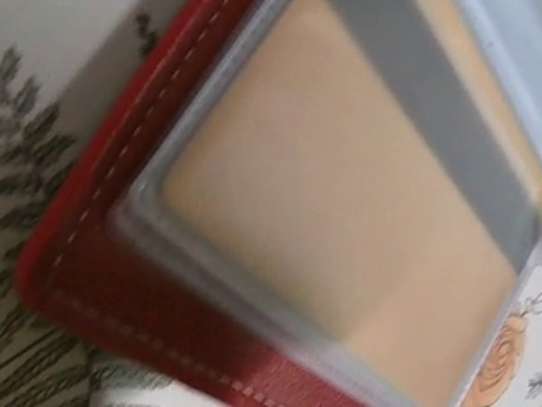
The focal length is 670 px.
Measured from the camera, point x=164, y=257 is 88 mm away.
Of the two, point x=359, y=306 and point x=269, y=16, the one nearest the camera is point x=269, y=16.
The distance between the lens and point x=298, y=153 is 93 mm.
The distance between the lens and point x=506, y=392 is 177 mm.
Measured from the camera, point x=28, y=28 is 77 mm away.
